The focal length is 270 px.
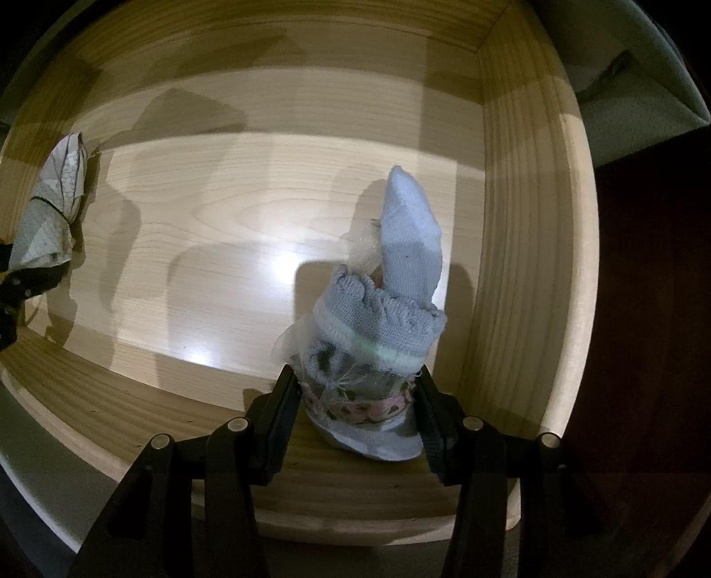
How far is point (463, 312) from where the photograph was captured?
0.152 metres

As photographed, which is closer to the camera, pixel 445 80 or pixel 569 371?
pixel 569 371

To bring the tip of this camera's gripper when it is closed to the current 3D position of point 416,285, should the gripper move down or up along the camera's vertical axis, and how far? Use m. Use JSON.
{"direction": "up", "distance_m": 0.042}

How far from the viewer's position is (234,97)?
0.432ft

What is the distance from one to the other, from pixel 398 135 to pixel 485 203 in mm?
67

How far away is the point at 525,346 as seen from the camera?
100mm

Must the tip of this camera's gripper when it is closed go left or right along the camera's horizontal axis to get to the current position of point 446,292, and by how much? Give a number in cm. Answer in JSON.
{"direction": "right", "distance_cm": 5.1}

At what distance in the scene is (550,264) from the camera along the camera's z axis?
3.45 inches

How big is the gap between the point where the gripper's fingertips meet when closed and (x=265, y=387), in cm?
5.9

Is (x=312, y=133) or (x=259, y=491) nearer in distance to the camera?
(x=259, y=491)

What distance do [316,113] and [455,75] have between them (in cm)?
11.0

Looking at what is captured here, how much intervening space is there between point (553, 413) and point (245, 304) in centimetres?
15.7

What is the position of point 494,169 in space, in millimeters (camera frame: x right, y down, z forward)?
(84, -79, 135)

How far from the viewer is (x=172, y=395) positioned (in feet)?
0.473

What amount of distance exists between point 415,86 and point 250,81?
11.3 cm

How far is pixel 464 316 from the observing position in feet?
0.499

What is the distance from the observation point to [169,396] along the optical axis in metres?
0.143

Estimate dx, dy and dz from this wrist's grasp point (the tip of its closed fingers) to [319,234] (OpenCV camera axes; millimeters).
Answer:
(-20, -72, 14)

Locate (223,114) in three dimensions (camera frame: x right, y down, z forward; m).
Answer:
(-0.085, -0.122, 0.132)

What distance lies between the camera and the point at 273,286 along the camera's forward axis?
14.5cm

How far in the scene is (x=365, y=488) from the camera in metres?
0.103

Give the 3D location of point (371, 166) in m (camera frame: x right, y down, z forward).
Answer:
(0.010, -0.076, 0.142)

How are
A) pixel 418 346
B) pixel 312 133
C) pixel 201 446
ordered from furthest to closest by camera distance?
pixel 312 133 > pixel 418 346 > pixel 201 446

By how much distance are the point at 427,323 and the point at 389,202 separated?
0.048 meters

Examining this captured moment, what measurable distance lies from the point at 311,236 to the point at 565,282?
0.404 ft

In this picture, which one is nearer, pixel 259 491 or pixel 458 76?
pixel 259 491

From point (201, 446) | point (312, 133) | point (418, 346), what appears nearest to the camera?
point (201, 446)
